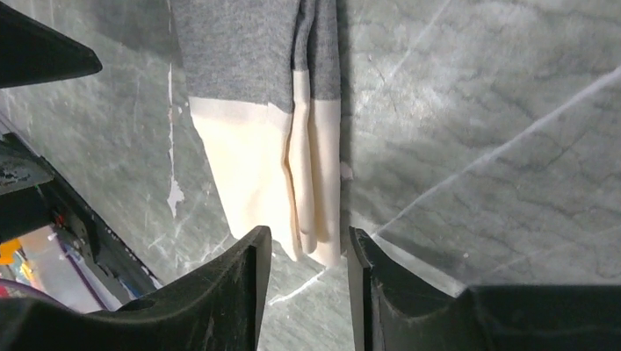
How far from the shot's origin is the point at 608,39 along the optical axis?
8.6cm

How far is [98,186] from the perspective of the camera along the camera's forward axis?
1.171 feet

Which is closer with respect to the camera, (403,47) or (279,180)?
(403,47)

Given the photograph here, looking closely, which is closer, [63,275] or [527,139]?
[527,139]

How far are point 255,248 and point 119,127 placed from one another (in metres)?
0.197

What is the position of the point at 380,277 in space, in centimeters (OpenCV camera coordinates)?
(1.7, 2.5, 9.1)

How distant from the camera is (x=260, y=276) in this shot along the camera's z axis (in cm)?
13.8

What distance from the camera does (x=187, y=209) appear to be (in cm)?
25.6

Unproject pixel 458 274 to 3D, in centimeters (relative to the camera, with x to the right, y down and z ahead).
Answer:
(5.4, 3.6, 13.7)

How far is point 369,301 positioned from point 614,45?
8.2cm

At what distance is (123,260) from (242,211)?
26.6 cm

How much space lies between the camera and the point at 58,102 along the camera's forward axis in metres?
0.340

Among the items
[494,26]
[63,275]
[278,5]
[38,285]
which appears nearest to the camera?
[494,26]

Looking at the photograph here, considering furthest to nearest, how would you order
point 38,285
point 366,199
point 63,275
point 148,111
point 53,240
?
1. point 38,285
2. point 63,275
3. point 53,240
4. point 148,111
5. point 366,199

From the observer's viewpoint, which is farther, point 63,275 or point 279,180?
point 63,275

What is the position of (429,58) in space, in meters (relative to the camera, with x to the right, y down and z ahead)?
(0.036, -0.036, 0.115)

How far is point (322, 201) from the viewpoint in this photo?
159mm

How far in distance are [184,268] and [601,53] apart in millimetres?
288

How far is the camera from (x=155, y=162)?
0.261 metres

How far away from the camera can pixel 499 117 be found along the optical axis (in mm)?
108

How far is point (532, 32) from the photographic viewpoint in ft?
0.314

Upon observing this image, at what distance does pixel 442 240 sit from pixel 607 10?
0.270ft

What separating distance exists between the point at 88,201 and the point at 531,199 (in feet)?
1.350
